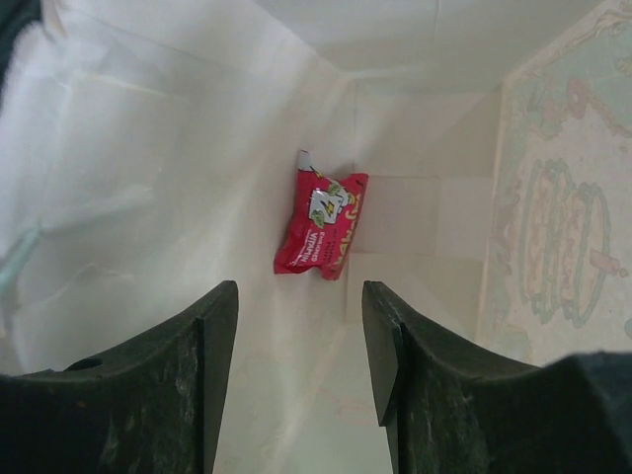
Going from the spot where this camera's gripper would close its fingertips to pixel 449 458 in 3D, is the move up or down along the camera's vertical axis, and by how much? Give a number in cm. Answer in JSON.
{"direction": "down", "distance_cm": 2.0}

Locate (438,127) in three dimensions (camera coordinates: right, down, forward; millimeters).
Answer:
(109, -100, 348)

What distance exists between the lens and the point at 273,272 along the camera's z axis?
0.287 meters

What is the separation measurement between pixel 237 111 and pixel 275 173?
0.051 metres

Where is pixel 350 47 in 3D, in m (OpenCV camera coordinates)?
(0.024, -0.144, 0.291)

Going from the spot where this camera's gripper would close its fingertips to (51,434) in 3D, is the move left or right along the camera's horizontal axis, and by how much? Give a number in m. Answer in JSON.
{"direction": "left", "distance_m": 0.027}

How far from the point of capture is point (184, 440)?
0.087 metres

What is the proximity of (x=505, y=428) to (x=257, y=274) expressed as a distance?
237 millimetres

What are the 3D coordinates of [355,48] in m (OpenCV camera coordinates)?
(0.028, -0.144, 0.292)

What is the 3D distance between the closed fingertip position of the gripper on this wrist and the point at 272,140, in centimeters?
15.4

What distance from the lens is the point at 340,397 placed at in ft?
1.175

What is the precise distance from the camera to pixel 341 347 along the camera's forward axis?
349mm

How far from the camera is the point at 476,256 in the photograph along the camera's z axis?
1.093 feet

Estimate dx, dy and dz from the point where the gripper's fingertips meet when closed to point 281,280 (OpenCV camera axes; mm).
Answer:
(-20, 13, 144)

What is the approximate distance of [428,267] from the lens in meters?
0.348

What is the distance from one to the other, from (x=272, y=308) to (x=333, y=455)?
164 mm

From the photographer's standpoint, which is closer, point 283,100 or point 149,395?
point 149,395

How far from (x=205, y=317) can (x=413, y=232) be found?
10.73 inches

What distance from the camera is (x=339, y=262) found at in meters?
0.318

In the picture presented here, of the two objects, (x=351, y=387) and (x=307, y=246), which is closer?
(x=307, y=246)

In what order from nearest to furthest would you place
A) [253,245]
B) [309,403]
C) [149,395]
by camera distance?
[149,395] → [253,245] → [309,403]

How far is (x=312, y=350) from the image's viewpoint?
0.327 m

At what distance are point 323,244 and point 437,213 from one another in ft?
0.388

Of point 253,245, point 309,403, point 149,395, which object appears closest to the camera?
point 149,395

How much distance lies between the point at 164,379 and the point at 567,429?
0.067 meters

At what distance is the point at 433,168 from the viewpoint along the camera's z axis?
347mm
